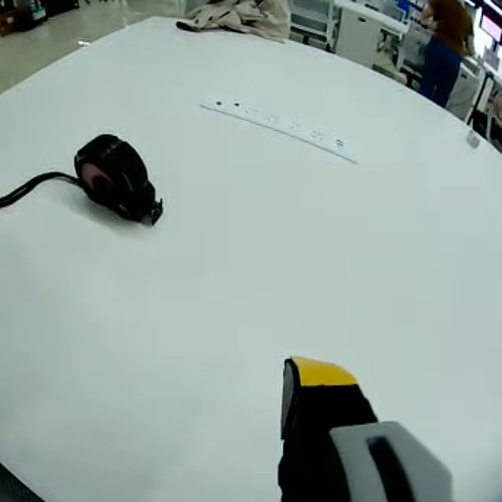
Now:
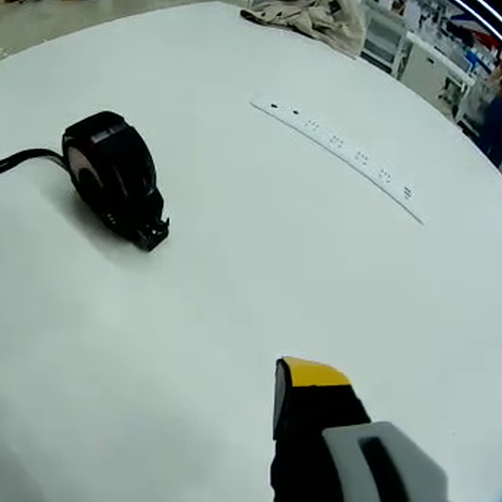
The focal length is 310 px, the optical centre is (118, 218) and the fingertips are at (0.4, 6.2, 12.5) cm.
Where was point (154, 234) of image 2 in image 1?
[153, 212]
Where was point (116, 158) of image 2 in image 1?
[120, 164]
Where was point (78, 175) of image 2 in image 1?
[91, 183]
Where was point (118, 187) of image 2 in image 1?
[126, 184]
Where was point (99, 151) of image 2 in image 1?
[108, 161]
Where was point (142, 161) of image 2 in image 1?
[136, 163]
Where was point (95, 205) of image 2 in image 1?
[107, 202]
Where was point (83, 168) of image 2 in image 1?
[97, 176]
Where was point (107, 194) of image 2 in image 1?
[117, 192]
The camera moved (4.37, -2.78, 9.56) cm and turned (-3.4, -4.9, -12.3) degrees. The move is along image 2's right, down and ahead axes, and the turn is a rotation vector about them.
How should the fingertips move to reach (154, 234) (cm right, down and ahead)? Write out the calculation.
Same point in image 1: (153, 212)
Lens distortion: small
With the camera's turn undone = (153, 212) rotated by (3.4, 4.9, 12.3) degrees = (183, 204)
Shift in y = 204 - 234 = -30 px
Pixels from centre = 204 - 218 = -14 px
Depth = (focal length * move down - pixels from centre * move ahead) / shift = (310 * (-2.78) - (-14) * 9.56) / (-30) = (-861.8 - (-133.84)) / (-30) = -727.96 / (-30) = 24.3 cm
Right of the camera = (x - centre x) * depth / focal length = (154 - 118) * 24.3 / 310 = 2.8 cm
Down from the camera = (y - centre y) * depth / focal length = (234 - 218) * 24.3 / 310 = 1.3 cm
From the fingertips = (right, down, depth) - fingertips = (2.8, 1.3, 24.3) - (0.4, 6.2, 12.5) = (2.4, -4.9, 11.8) cm
Would closing now pinch that exact spot? no
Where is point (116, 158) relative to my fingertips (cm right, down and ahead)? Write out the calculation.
Same point in image 1: (120, 164)
Lens distortion: small
With the camera's turn undone = (120, 164) rotated by (3.4, 4.9, 12.3) degrees = (160, 149)
Shift in x = 160 - 116 = 44 px
Pixels from centre = 160 - 118 = 42 px
Depth = (focal length * move right - pixels from centre * move ahead) / shift = (310 * 4.37 - 42 * 9.56) / 44 = (1354.7 - 401.52) / 44 = 953.18 / 44 = 21.7 cm
Right of the camera = (x - centre x) * depth / focal length = (116 - 118) * 21.7 / 310 = -0.1 cm
Down from the camera = (y - centre y) * depth / focal length = (158 - 218) * 21.7 / 310 = -4.2 cm
From the fingertips = (right, down, depth) - fingertips = (-0.1, -4.2, 21.7) - (0.4, 6.2, 12.5) = (-0.5, -10.4, 9.2) cm
Would closing now pinch that exact spot? no
